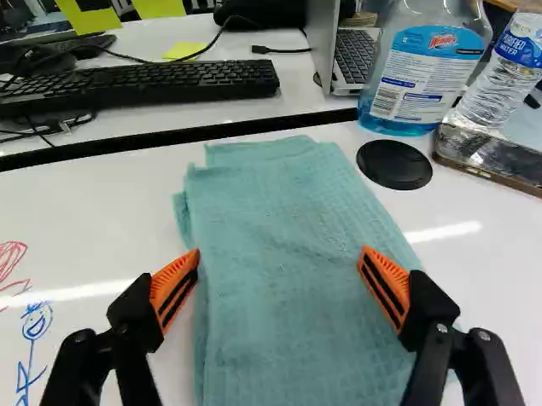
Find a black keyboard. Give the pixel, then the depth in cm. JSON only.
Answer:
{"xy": [169, 84], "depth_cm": 32.2}

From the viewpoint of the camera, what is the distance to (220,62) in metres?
0.378

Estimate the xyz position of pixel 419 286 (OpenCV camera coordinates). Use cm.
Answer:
(8.7, 4.9, 11.3)

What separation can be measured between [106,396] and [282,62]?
0.524 metres

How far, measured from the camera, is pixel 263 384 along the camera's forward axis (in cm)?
12.7

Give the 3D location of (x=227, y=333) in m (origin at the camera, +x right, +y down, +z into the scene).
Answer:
(-0.031, 0.094, 0.143)

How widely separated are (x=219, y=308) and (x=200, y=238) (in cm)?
6.4

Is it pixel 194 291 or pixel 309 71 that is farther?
pixel 309 71

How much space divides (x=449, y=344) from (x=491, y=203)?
0.693 ft

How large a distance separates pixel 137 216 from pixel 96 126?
19.3cm

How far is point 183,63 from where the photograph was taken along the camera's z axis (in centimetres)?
37.4

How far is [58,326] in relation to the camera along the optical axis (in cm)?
16.0

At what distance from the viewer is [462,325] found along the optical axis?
0.146 m

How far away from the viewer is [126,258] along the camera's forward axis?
0.630 feet

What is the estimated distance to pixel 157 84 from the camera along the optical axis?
1.053 ft

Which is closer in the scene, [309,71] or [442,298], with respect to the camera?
[442,298]

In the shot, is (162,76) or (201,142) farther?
(162,76)

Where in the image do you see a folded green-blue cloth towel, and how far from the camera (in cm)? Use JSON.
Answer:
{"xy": [280, 229], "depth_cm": 19.3}

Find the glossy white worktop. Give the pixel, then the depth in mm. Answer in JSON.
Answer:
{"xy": [92, 207], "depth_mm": 229}

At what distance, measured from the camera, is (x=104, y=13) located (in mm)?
311
